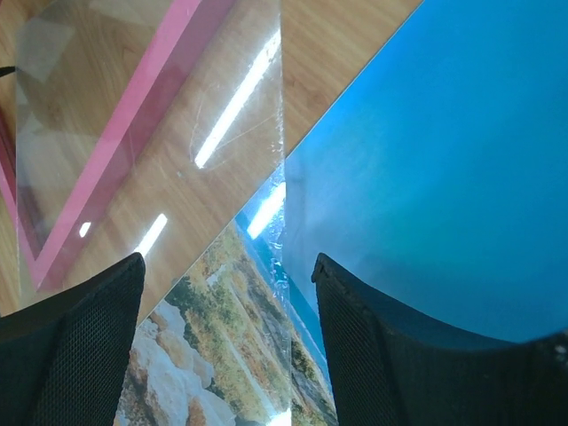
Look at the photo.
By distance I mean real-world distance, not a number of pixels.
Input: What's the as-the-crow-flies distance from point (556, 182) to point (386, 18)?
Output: 0.088 m
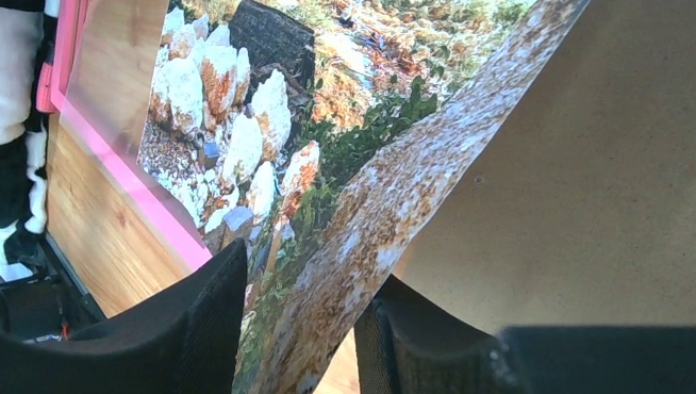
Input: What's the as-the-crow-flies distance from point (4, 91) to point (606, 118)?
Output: 0.552 m
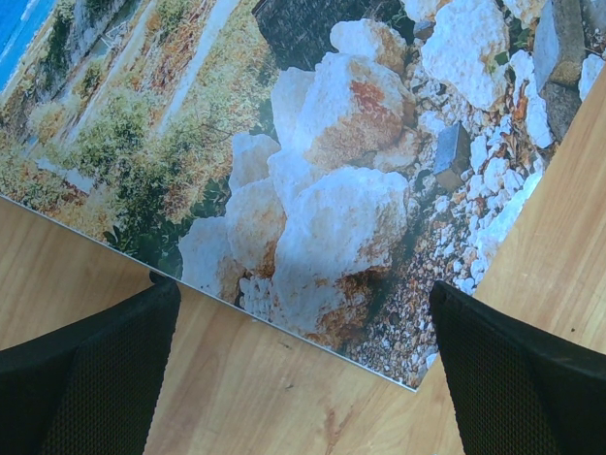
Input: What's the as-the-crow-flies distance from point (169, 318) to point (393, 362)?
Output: 0.095 m
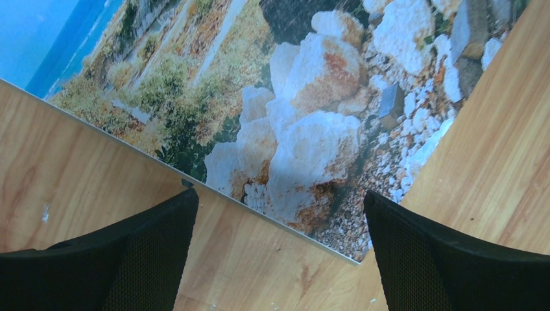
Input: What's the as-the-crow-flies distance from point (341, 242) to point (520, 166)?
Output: 0.154 m
